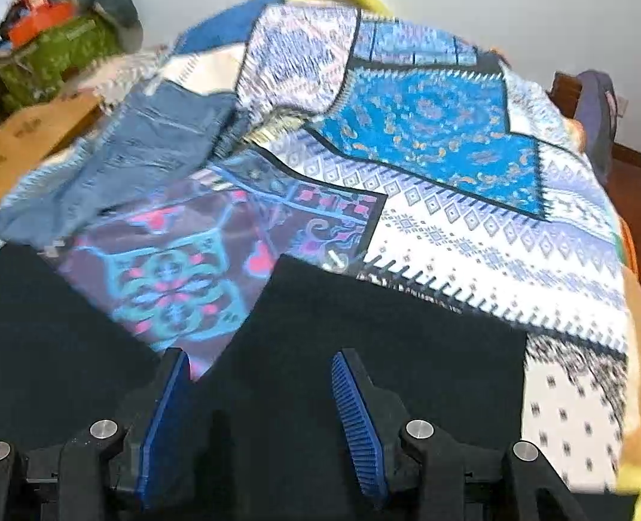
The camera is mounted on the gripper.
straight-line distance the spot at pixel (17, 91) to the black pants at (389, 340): 1798 millimetres
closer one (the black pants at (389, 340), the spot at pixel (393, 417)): the spot at pixel (393, 417)
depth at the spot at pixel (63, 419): 141 millimetres
